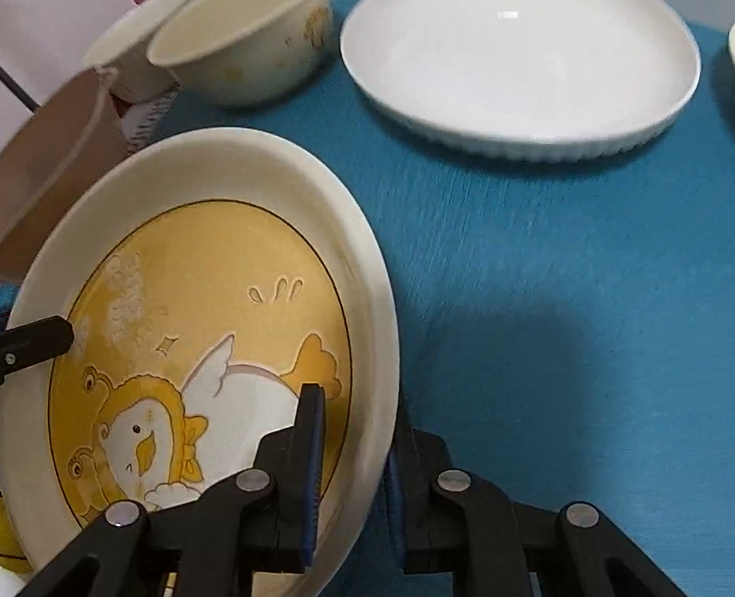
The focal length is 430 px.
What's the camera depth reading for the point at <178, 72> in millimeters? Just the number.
203
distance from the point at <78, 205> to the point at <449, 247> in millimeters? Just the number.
179
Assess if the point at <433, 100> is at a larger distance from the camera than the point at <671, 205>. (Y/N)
Y.
